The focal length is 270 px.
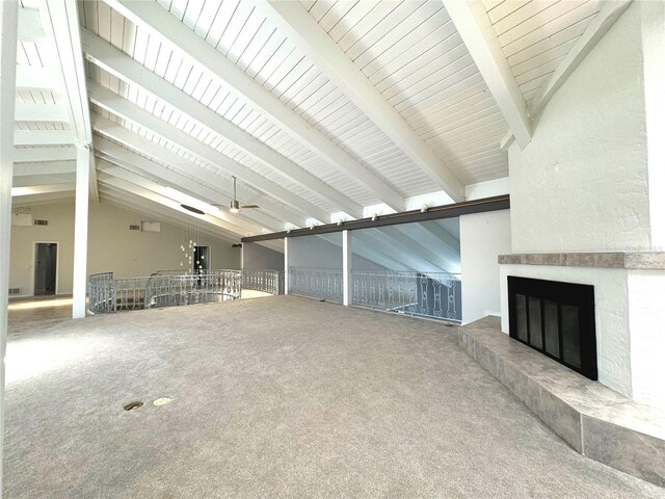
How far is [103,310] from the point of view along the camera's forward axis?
21.8ft

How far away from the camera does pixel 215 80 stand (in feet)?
12.0

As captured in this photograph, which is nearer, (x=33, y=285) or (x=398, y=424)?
(x=398, y=424)

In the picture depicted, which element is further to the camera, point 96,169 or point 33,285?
point 33,285

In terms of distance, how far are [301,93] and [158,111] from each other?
2.77 meters

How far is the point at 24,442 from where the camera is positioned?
1859 millimetres

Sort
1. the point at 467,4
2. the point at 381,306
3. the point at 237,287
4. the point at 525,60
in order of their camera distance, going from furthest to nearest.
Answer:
the point at 237,287 > the point at 381,306 > the point at 525,60 > the point at 467,4

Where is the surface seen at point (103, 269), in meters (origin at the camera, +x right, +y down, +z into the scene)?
(-8.97, 0.79, 10.73)

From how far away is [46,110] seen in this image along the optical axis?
432 cm

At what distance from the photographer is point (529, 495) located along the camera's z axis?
1432 millimetres

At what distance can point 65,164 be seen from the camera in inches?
260

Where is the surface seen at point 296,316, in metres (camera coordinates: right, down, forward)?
(-0.76, 1.42, 5.79)

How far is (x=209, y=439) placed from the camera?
188cm

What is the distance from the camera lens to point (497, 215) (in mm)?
4613

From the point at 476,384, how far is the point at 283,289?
805 cm

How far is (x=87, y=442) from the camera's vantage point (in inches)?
73.5

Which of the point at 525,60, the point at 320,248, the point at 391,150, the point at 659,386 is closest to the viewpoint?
the point at 659,386

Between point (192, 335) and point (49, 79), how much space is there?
403 centimetres

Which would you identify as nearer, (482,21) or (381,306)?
(482,21)

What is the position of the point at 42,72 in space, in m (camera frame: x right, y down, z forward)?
(-3.79, -2.31, 3.57)

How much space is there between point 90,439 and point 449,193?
5.21 meters

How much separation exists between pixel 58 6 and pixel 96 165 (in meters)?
5.81

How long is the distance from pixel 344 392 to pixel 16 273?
12.4 meters
